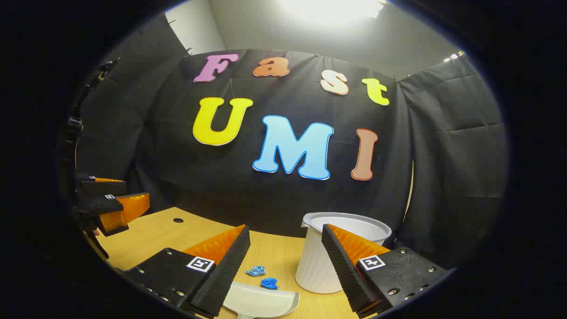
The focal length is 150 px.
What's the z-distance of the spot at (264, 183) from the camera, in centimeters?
about 66.2 centimeters
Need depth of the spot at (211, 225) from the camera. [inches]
about 21.0 inches
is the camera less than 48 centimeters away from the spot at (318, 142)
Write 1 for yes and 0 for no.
0
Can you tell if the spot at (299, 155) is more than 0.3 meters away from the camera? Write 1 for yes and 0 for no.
1
